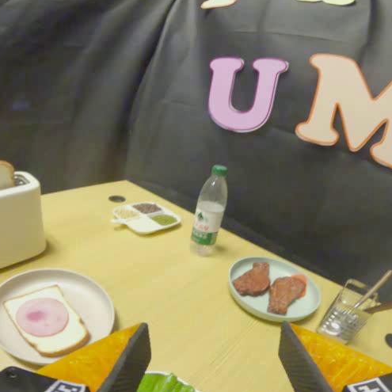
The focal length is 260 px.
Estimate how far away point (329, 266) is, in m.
0.726
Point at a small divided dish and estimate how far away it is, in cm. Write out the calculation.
Location: (145, 217)
Opposite edges: (114, 218), (180, 218)
Apparent size = 180 - 114 = 66 px
True size ≈ 18.6 cm
Distance from the camera = focal length × true size / apparent size = 260 × 18.6 / 66 = 73.3 cm
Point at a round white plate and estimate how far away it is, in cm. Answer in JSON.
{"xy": [90, 300], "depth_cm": 37.8}
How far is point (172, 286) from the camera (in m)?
0.489
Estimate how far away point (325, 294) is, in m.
0.567
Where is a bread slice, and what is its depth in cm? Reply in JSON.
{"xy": [71, 335], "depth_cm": 29.1}
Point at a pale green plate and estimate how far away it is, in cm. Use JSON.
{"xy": [253, 304], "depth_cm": 48.1}
